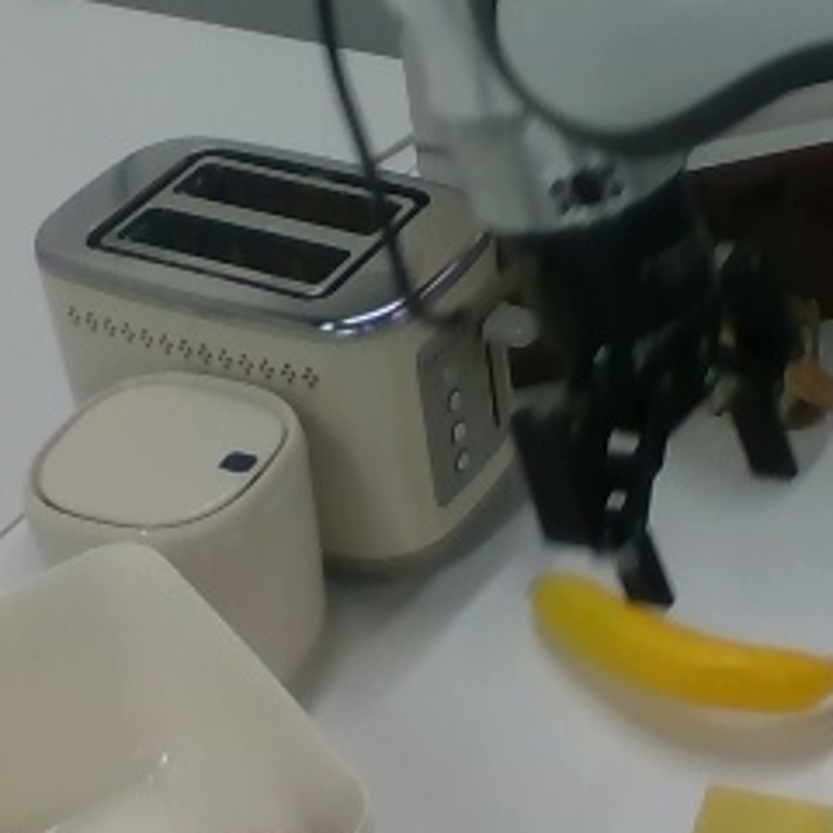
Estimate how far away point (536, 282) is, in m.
0.790
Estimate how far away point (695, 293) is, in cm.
78.8
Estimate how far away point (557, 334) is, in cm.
79.7
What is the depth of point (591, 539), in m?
0.789
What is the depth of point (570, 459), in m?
0.778
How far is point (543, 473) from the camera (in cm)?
79.1
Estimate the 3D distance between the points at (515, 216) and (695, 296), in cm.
7.7
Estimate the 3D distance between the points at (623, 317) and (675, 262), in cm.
2.8
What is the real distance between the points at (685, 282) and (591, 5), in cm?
20.0
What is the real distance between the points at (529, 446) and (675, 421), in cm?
6.6
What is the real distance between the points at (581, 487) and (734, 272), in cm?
12.6
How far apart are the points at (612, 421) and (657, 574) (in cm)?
6.5
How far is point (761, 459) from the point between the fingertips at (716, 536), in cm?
4.4
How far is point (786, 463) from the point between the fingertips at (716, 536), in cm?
4.4
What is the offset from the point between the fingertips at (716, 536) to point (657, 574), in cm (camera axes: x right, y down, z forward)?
-2.6, 0.9, -4.5
